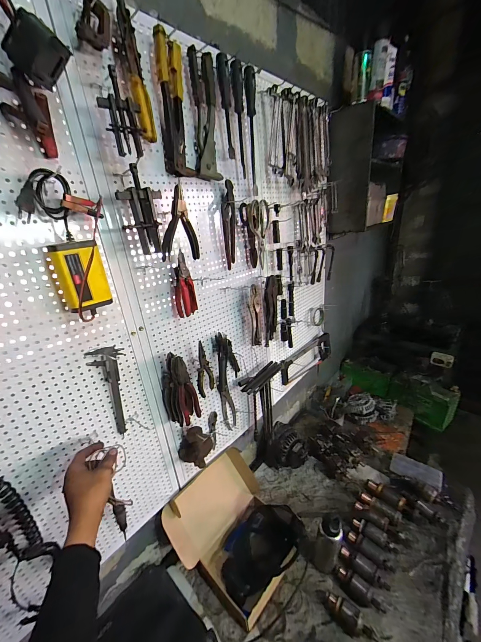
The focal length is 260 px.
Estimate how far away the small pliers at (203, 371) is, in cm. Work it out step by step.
Edges: (200, 340), (205, 397)
Physical size across the view: about 16.5 cm
Size in the image = sqrt((205 - 200)^2 + (397 - 340)^2) = 57 px
Distance from the camera = focal length * physical size / size in the image = 260 * 16.5 / 57 = 75.3 cm
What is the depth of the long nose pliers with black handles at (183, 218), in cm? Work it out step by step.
Edges: (179, 182), (163, 260)
Physical size across the view: about 18.3 cm
Size in the image = sqrt((179 - 163)^2 + (260 - 182)^2) = 80 px
Distance from the camera = focal length * physical size / size in the image = 260 * 18.3 / 80 = 59.5 cm
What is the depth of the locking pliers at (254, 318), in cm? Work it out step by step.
Edges: (254, 284), (255, 346)
Physical size across the view: about 20.9 cm
Size in the image = sqrt((255 - 254)^2 + (346 - 284)^2) = 62 px
Distance from the camera = focal length * physical size / size in the image = 260 * 20.9 / 62 = 87.6 cm
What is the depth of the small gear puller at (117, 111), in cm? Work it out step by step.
Edges: (107, 65), (143, 155)
Physical size across the view: about 17.3 cm
Size in the image = sqrt((143 - 107)^2 + (155 - 65)^2) = 97 px
Distance from the camera = focal length * physical size / size in the image = 260 * 17.3 / 97 = 46.4 cm
